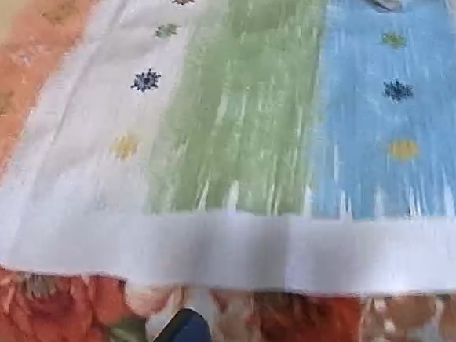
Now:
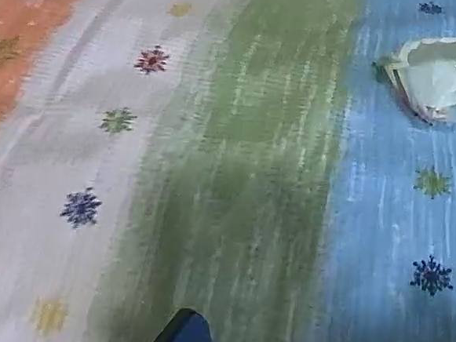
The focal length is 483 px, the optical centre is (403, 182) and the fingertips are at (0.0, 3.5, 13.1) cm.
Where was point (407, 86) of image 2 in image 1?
out of view
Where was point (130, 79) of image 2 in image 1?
[170, 8]
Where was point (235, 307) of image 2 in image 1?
[261, 116]
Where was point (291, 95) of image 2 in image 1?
[288, 1]
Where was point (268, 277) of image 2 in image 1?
[283, 99]
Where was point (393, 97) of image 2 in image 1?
out of view
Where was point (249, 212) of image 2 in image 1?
[266, 66]
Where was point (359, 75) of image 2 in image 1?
out of view
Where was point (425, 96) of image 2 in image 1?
out of view
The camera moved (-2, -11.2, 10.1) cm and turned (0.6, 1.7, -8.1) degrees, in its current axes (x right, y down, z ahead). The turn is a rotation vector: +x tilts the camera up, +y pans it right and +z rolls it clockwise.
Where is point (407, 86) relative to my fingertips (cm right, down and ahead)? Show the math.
Same point in image 1: out of view, so can't triangulate
Depth ~ 30.5 cm
Right of the camera = (x - centre x) * depth / focal length = (407 - 403) * 30.5 / 483 = 0.3 cm
Down from the camera = (y - centre y) * depth / focal length = (86 - 182) * 30.5 / 483 = -6.1 cm
Offset = (right, down, depth) - fingertips = (0.3, -6.1, 30.5) - (0.0, 3.5, 13.1) = (0.3, -9.6, 17.4) cm
Between the fingers? no
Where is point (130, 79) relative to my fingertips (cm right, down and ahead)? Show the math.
Same point in image 1: (170, 8)
Lens distortion: too large to triangulate
Depth ~ 26.6 cm
Right of the camera ~ -17.3 cm
Down from the camera ~ -6.5 cm
Offset = (right, down, depth) - fingertips = (-17.3, -6.5, 26.6) - (0.0, 3.5, 13.1) = (-17.3, -10.0, 13.5) cm
Between the fingers? no
